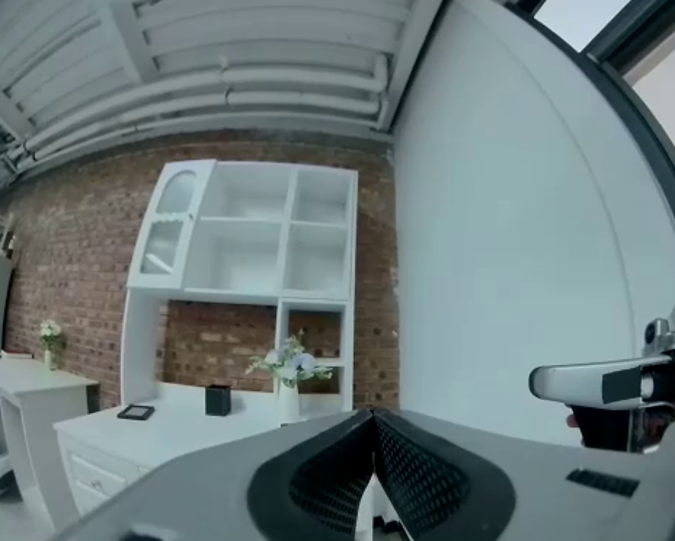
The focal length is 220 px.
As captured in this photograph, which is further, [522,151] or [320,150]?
[320,150]

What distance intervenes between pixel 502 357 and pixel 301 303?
700 millimetres

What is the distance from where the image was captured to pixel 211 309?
106.7cm

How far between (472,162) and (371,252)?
716 mm

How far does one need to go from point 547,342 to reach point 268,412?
3.488 feet

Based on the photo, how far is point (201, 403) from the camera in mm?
841

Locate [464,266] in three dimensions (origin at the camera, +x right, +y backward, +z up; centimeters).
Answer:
(41.0, -64.5, 2.0)

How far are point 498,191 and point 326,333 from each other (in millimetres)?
939

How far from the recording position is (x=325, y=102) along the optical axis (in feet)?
3.99

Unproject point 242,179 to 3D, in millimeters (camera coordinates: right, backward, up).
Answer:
(-488, -1075, 470)

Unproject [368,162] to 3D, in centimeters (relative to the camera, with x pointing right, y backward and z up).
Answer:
(20.2, -145.2, 75.2)

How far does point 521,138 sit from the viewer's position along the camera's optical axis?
16.57 inches

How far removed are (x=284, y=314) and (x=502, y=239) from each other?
80.5 cm

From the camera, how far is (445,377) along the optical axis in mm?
657

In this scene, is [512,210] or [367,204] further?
[367,204]

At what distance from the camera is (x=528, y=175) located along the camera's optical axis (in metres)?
0.41

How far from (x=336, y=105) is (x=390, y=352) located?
150.5 cm

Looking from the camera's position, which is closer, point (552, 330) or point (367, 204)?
point (552, 330)

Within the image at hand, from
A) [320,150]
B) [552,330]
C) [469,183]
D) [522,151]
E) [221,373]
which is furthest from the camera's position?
[320,150]

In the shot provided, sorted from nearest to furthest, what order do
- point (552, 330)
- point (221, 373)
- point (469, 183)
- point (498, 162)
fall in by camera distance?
point (552, 330) < point (498, 162) < point (469, 183) < point (221, 373)

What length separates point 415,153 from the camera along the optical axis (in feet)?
3.65

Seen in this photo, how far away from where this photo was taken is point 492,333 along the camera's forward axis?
0.48m

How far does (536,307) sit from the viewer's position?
364 millimetres
